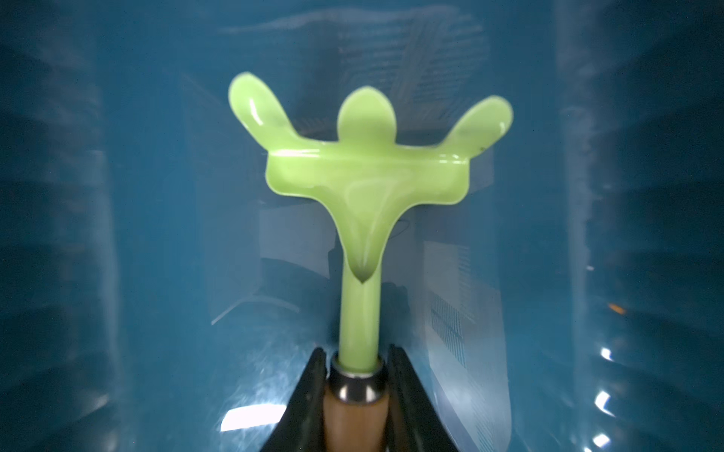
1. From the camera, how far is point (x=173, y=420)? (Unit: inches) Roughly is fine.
It's roughly 4 inches from the lens.
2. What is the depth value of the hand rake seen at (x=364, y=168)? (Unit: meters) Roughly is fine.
It's roughly 0.08 meters from the lens.
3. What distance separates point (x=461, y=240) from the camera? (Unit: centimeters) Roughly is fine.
Looks like 10 centimeters.
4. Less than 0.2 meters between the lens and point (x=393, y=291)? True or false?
True
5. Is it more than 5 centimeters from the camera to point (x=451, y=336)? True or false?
True
